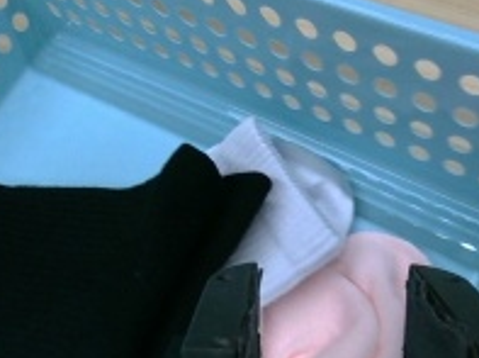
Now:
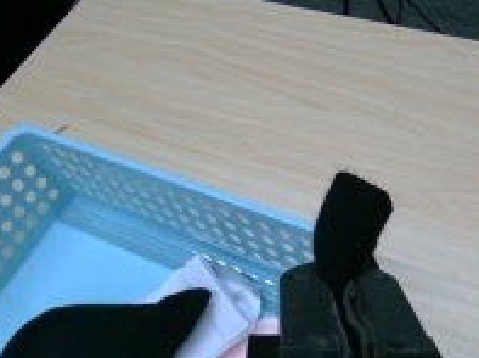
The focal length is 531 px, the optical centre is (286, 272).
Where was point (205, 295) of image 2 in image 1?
[262, 187]
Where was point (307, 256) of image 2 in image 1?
[468, 120]
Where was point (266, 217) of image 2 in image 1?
[395, 31]
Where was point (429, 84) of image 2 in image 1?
out of view
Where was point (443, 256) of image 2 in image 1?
out of view
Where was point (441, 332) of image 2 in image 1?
out of view
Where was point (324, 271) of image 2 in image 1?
moved
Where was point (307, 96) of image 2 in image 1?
out of view
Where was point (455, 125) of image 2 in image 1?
out of view
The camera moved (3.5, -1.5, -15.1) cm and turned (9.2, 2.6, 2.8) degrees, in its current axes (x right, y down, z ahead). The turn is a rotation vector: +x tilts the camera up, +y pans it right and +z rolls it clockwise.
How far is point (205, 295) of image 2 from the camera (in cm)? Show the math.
Match in image 1: (262, 187)
Lens distortion: small
With the camera's turn undone = (262, 187) rotated by (-9.2, -2.6, -2.8) degrees = (236, 275)
Parallax in x = 236 - 205 = 31 px
Pixels from centre = 236 - 286 = -50 px
Depth = (focal length * move right - pixels from centre * move ahead) / parallax = (531 * 3.5 - (-50) * (-15.1)) / 31 = (1858.5 - 755) / 31 = 1103.5 / 31 = 35.6 cm
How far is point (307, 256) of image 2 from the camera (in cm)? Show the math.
Match in image 1: (468, 120)
Lens distortion: small
With the camera's turn undone = (468, 120) rotated by (-9.2, -2.6, -2.8) degrees = (431, 203)
Parallax in x = 431 - 307 = 124 px
Pixels from centre = 431 - 286 = 145 px
Depth = (focal length * move right - pixels from centre * move ahead) / parallax = (531 * 3.5 - 145 * (-15.1)) / 124 = (1858.5 - (-2189.5)) / 124 = 4048 / 124 = 32.6 cm
